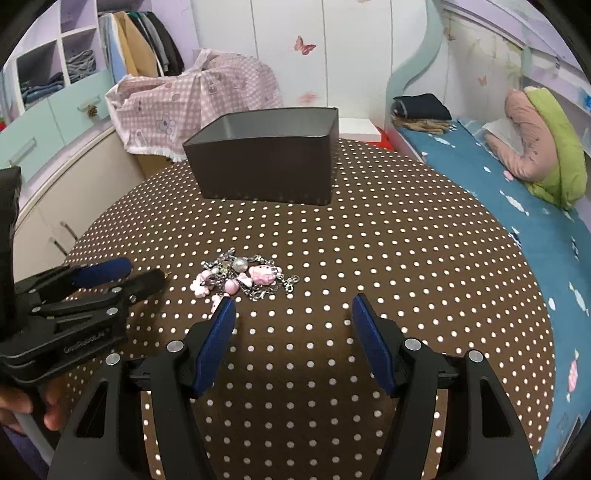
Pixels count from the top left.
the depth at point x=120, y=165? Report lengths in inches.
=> Around 27.8 in
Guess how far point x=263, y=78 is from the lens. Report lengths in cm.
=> Around 92.1 cm
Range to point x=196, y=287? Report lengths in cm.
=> Around 15.3 cm
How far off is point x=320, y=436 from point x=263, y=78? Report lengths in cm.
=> Around 127.1 cm
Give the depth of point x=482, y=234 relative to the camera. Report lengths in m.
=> Around 0.162 m
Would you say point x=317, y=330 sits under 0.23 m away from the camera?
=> Yes
